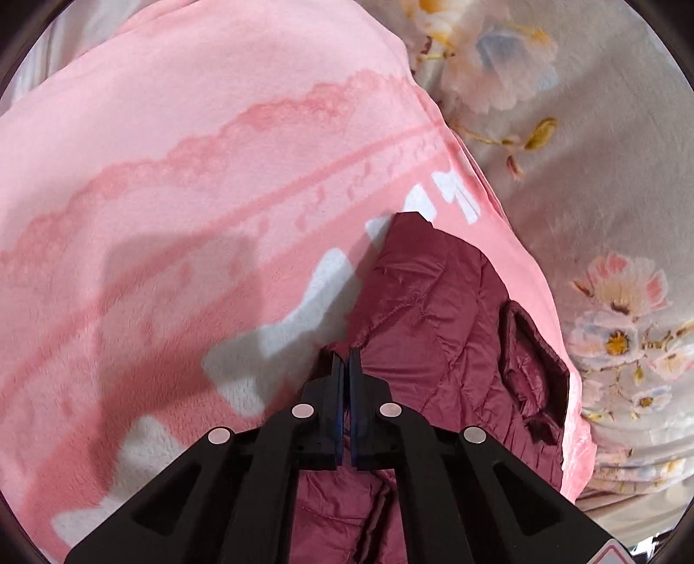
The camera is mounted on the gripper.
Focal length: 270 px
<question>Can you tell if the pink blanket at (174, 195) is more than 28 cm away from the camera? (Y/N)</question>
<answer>N.</answer>
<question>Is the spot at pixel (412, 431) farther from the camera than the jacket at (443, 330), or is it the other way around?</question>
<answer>The jacket at (443, 330).</answer>
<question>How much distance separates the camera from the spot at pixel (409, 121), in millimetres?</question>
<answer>Approx. 266 mm.</answer>
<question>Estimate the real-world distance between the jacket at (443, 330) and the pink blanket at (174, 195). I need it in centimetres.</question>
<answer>Approx. 20.8 cm.</answer>
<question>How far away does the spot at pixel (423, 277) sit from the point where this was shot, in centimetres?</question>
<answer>Approx. 20.0 cm.</answer>
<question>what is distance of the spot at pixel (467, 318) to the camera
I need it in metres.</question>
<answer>Approx. 0.219 m.</answer>
